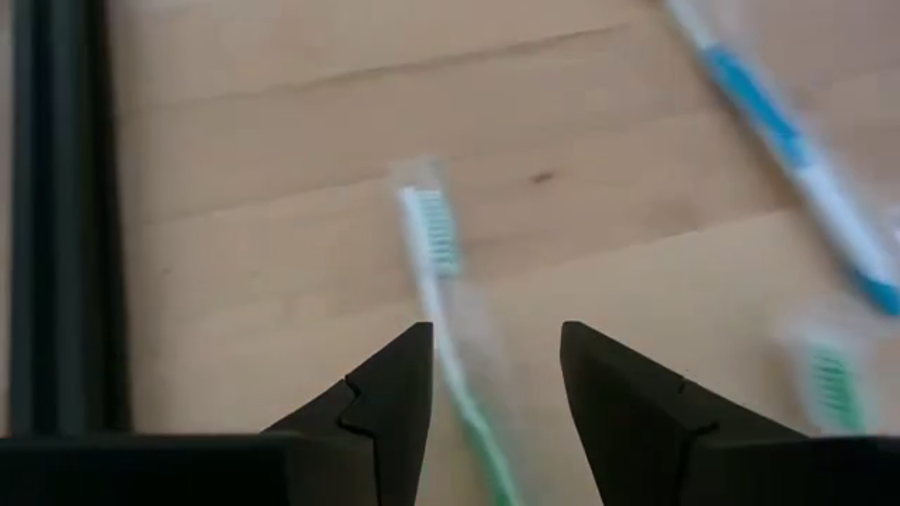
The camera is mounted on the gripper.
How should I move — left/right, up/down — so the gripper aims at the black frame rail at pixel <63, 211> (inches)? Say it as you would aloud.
five inches left, one inch up
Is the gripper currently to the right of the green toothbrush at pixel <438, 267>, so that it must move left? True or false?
true
